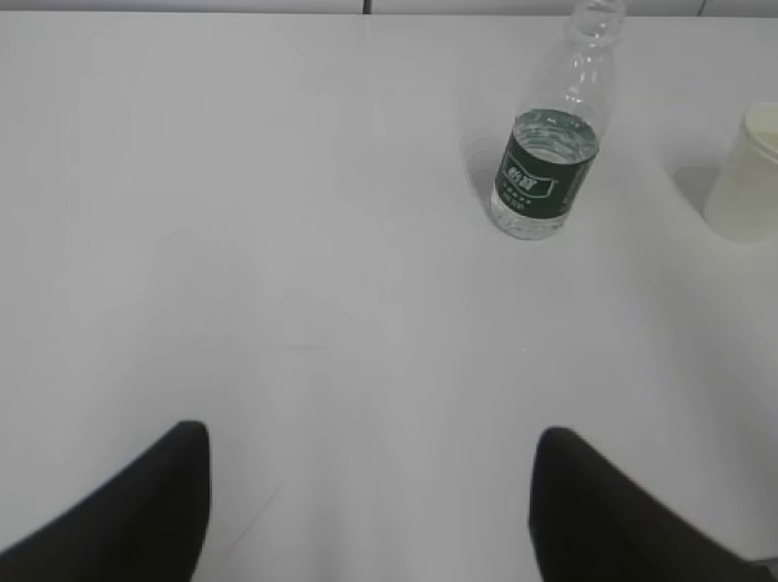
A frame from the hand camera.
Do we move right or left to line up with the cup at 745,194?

Right

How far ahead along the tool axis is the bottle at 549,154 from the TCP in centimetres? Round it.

31 centimeters

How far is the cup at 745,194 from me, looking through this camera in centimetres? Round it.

45 centimeters

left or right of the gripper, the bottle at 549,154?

Right

